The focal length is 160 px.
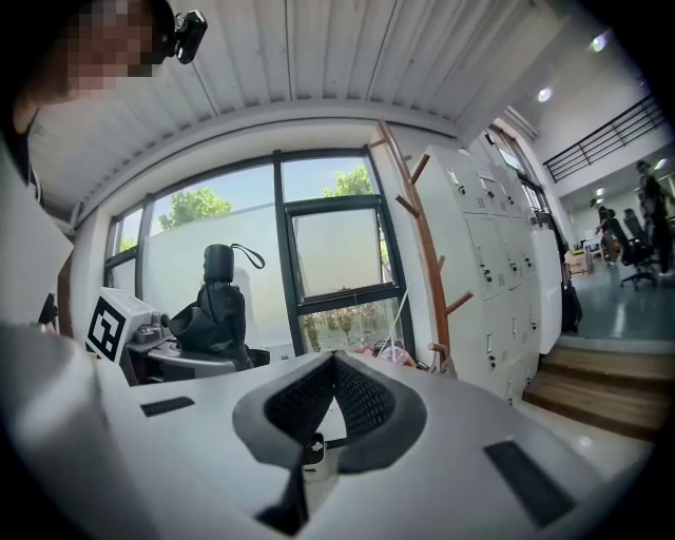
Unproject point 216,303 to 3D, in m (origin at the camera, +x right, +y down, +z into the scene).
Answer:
(-0.133, 0.034, 0.151)

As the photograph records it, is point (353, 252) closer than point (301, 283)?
No

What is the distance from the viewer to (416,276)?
43.63 inches

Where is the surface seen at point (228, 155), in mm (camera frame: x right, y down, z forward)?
(-1048, -1133, 1159)

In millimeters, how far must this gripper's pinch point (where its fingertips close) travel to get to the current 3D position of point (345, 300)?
1127

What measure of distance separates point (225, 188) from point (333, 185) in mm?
1062

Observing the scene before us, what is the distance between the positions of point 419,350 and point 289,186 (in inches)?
71.79

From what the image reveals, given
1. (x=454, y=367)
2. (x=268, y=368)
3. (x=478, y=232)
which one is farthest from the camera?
(x=478, y=232)

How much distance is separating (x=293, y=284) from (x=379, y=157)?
4.479ft

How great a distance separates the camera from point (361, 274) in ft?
4.819

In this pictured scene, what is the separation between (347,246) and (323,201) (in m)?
0.440

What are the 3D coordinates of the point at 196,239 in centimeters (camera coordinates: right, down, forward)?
(-127.6, -29.6, 116.4)

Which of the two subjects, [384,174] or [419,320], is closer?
[419,320]

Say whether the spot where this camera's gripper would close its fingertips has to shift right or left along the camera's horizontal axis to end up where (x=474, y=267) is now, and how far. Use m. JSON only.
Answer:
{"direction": "right", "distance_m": 0.656}

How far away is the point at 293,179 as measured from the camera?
1345mm

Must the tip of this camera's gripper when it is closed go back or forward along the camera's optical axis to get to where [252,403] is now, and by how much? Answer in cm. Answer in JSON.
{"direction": "back", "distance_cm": 5.9}

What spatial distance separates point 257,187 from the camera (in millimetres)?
1280

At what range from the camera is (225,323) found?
0.147 m

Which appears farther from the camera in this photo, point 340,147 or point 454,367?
point 340,147

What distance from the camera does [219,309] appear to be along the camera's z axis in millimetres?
149

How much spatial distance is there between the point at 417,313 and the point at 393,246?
23.00 inches

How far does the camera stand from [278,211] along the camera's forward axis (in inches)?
47.50

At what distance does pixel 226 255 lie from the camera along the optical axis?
17.6cm

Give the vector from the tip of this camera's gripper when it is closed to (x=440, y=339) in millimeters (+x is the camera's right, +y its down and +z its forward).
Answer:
(295, 132, 271)

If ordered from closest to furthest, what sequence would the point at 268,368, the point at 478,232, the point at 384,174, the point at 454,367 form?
1. the point at 268,368
2. the point at 454,367
3. the point at 478,232
4. the point at 384,174

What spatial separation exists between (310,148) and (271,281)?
1.359 m

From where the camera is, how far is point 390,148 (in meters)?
0.444
